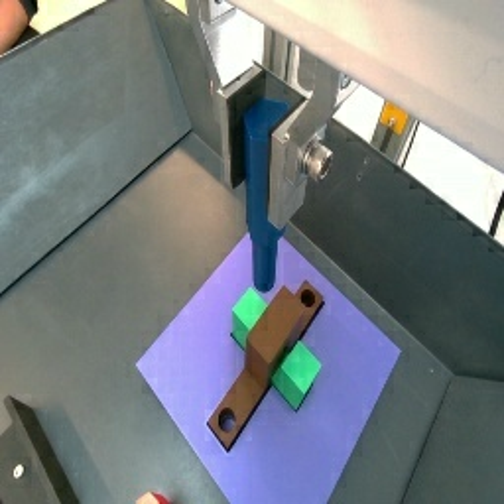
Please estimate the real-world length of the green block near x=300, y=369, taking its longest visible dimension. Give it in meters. 0.052
